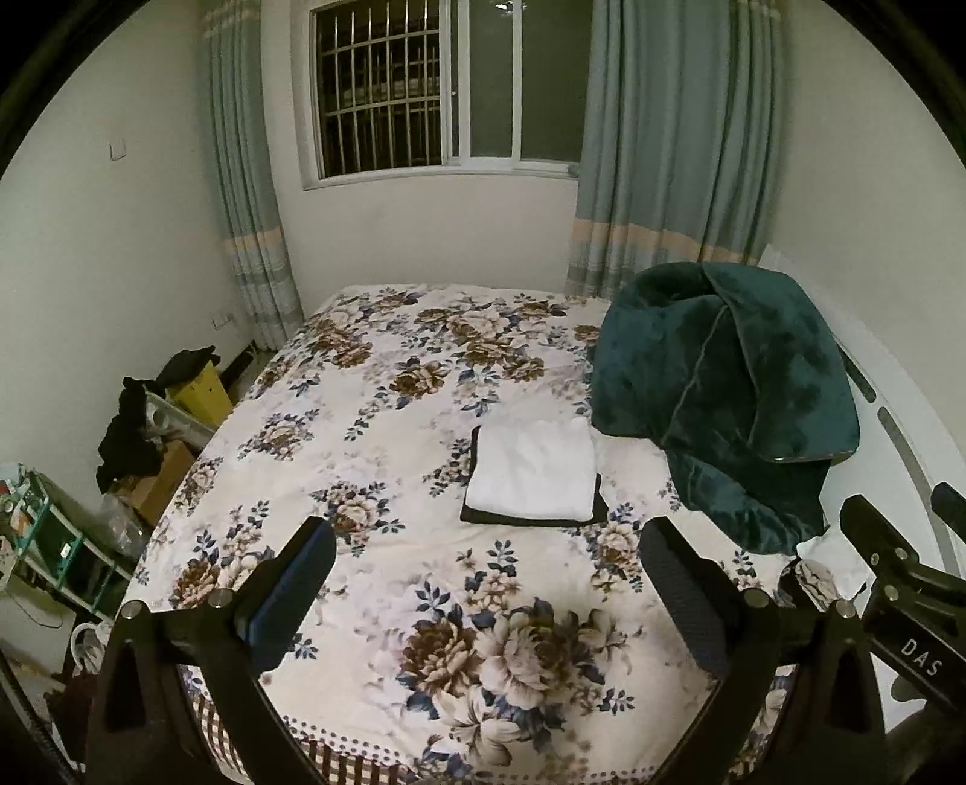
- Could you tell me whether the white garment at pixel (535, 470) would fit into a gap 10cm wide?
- No
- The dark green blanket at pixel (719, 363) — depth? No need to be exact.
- 69cm
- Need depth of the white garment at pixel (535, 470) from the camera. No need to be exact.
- 63cm
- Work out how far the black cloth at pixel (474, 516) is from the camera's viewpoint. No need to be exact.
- 63cm
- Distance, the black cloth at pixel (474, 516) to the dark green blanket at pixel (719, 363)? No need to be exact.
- 60cm
